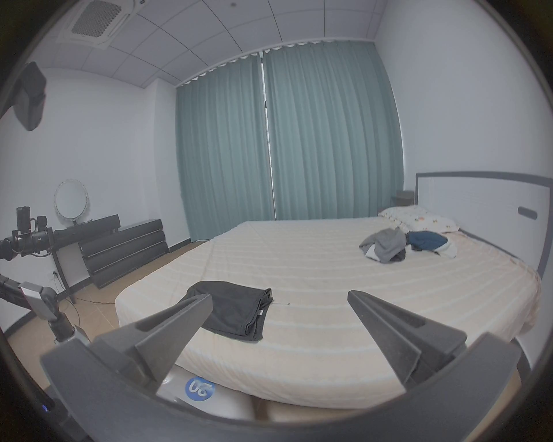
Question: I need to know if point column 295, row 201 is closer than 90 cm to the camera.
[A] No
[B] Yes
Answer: [A] No

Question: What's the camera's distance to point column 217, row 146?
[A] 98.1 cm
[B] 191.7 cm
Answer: [B] 191.7 cm

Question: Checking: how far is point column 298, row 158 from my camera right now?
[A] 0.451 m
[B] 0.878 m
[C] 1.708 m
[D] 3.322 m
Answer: [C] 1.708 m

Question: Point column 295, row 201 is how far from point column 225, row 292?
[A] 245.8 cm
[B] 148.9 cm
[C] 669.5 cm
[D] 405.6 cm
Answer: [B] 148.9 cm

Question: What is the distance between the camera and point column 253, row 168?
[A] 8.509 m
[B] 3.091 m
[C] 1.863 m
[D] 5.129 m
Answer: [C] 1.863 m

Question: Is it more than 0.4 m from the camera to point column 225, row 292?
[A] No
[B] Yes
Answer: [B] Yes

